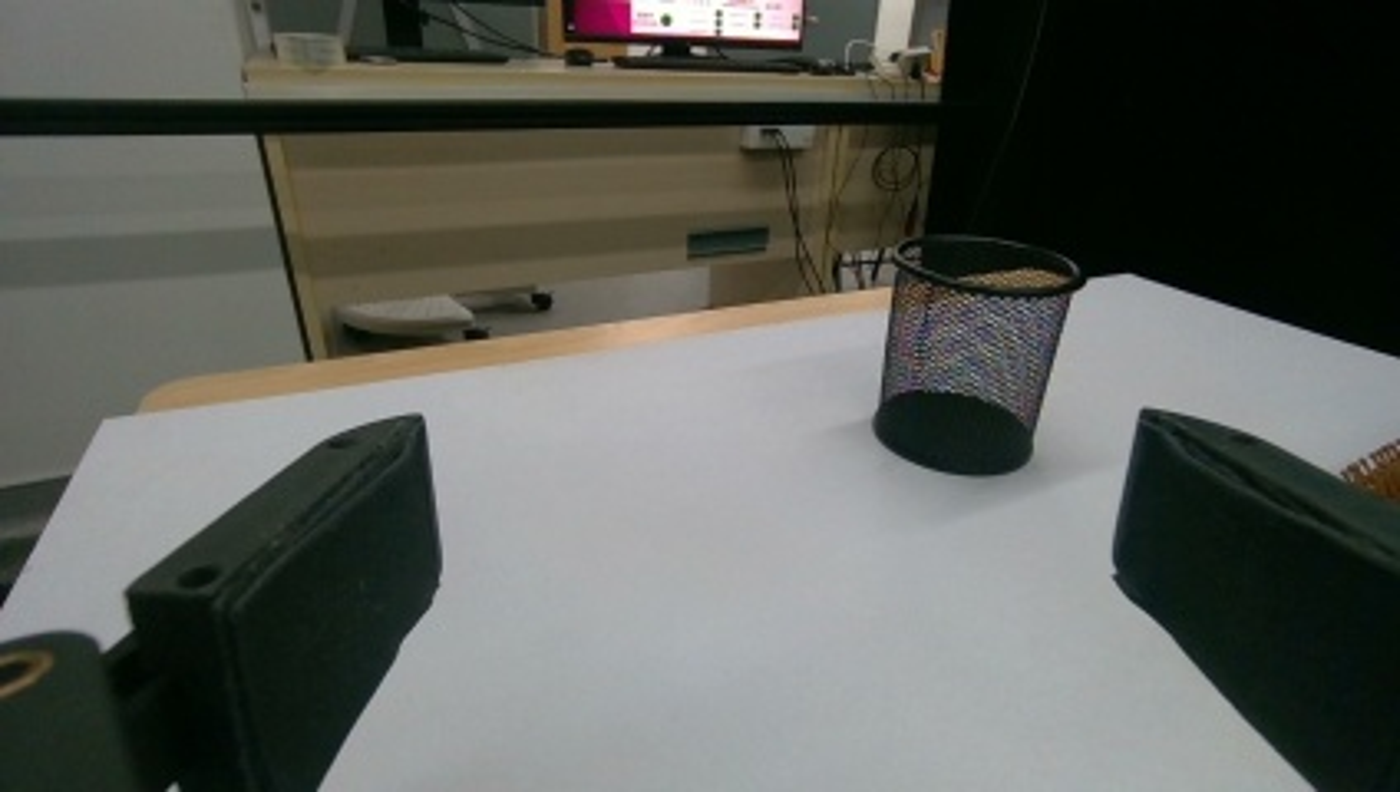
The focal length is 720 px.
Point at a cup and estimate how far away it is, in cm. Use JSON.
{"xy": [985, 288], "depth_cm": 31.1}
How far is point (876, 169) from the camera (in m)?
1.739
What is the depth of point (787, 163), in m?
1.628
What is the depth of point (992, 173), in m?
1.502
